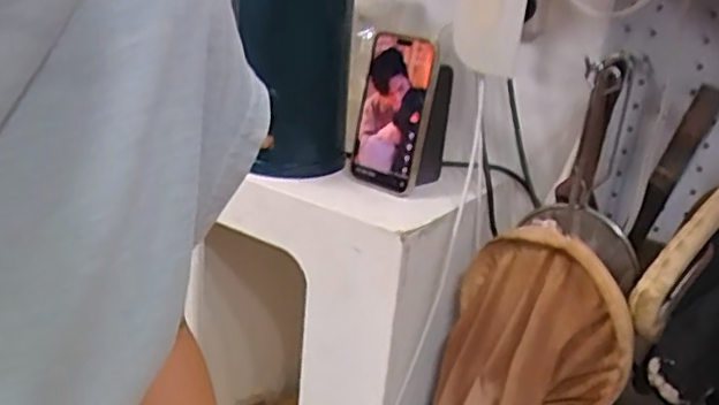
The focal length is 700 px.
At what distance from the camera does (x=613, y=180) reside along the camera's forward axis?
0.784 metres

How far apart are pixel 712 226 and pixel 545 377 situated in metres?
0.209

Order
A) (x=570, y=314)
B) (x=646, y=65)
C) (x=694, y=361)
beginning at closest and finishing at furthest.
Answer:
1. (x=694, y=361)
2. (x=570, y=314)
3. (x=646, y=65)

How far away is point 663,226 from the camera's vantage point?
766 mm

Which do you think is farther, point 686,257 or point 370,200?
point 370,200

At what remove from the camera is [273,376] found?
758 mm

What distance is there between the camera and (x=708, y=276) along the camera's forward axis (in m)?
0.575

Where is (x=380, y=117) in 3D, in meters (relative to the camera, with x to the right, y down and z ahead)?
(0.023, -0.092, 0.753)

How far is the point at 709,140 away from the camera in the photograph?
0.727 m

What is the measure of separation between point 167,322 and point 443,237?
48.7 centimetres

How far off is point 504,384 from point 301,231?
0.254 metres

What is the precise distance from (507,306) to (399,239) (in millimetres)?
149

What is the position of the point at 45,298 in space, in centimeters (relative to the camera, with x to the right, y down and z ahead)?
(-9.3, 2.9, 20.7)

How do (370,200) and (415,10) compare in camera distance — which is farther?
(415,10)

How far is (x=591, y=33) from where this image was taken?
2.586 feet

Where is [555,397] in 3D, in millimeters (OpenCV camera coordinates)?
(192, 191, 680)

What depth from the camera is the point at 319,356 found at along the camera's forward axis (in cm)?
75.6

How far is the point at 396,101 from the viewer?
737 mm

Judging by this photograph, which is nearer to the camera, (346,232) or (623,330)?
(623,330)

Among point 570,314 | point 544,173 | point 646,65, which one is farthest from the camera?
point 544,173

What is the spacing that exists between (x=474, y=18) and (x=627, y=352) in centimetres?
34.4

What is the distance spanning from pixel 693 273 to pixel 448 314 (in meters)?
0.283

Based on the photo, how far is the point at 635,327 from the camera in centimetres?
63.0
